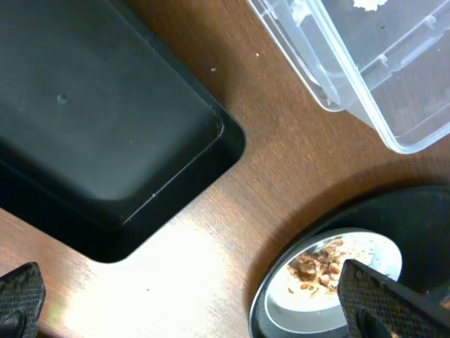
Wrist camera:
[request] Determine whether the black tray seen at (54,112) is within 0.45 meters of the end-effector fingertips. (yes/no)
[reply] Yes.
